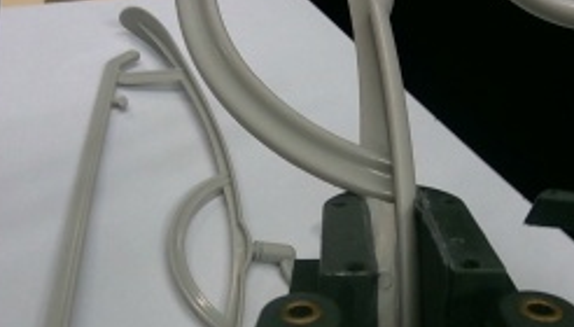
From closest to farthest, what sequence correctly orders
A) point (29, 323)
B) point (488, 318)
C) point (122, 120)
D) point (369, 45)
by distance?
1. point (488, 318)
2. point (369, 45)
3. point (29, 323)
4. point (122, 120)

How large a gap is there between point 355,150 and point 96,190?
26.5 centimetres

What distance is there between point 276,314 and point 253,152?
33.7cm

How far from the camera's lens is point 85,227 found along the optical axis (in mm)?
311

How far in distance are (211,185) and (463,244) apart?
0.293 meters

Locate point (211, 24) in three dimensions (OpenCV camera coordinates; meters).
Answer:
(-0.017, -0.031, 0.120)

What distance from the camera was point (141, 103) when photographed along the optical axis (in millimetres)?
397

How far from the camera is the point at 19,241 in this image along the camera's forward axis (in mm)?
291

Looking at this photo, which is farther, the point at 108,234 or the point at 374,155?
the point at 108,234

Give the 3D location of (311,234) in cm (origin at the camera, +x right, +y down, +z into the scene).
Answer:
(1.9, 5.2, 37.0)

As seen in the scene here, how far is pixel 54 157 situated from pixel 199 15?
0.820 feet

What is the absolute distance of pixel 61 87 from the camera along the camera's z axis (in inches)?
14.89

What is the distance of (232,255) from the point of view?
1.093 ft

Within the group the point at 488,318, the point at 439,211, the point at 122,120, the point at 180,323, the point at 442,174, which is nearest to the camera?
the point at 488,318

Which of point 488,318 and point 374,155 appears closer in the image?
point 488,318

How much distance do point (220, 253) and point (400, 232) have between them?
0.828ft

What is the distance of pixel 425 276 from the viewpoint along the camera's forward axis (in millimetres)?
85

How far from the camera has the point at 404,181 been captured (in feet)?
0.318

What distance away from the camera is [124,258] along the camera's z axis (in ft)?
1.006

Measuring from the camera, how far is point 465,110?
97.5cm

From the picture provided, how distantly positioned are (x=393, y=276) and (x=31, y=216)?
269 mm

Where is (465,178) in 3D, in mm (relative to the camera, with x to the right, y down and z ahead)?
(177, 15, 486)

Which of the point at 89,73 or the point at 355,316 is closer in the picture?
the point at 355,316
